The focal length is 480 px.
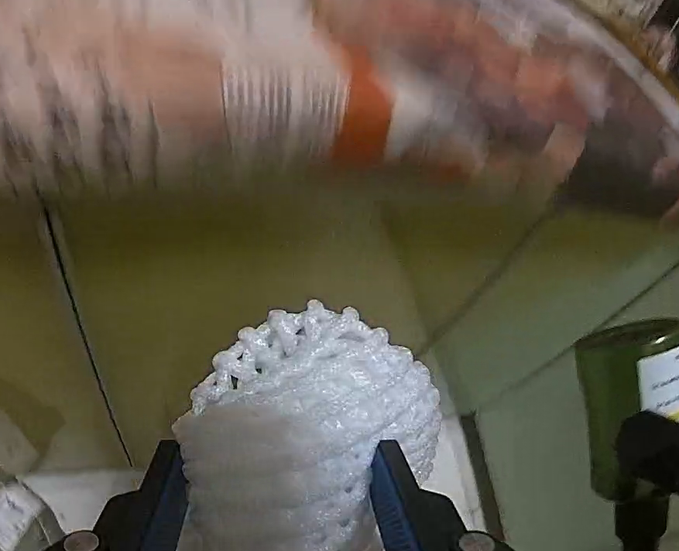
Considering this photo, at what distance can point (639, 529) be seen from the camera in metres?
0.124

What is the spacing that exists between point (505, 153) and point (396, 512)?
7.40 inches

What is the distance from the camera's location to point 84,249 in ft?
0.741

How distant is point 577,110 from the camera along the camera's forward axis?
0.271 meters

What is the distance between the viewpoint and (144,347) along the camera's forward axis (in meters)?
0.343

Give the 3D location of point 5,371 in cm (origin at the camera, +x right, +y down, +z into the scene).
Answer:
(-27.2, 7.2, 31.3)

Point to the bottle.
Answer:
[640,403]

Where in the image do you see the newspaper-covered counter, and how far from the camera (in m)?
(125,90), 0.151 m

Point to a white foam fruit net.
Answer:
[307,470]

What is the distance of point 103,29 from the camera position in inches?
6.69

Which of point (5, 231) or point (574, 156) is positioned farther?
point (574, 156)

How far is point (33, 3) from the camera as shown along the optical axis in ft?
0.572

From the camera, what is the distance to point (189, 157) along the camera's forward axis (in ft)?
0.570

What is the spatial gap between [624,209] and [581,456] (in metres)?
0.547

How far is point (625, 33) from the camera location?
1.682 ft

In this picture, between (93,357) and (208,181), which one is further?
(93,357)

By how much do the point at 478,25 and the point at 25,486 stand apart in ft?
2.956

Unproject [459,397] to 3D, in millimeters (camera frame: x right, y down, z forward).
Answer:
(213, 207, 794)

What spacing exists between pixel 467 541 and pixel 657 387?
0.338 ft

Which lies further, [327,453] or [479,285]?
[479,285]
